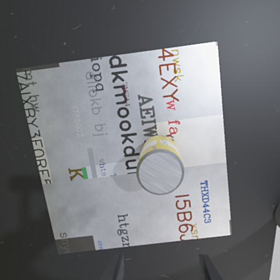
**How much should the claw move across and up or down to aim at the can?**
Adjust 0.2 centimetres to the left and 1.2 centimetres up.

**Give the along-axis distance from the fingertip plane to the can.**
Around 18.1 centimetres to go.

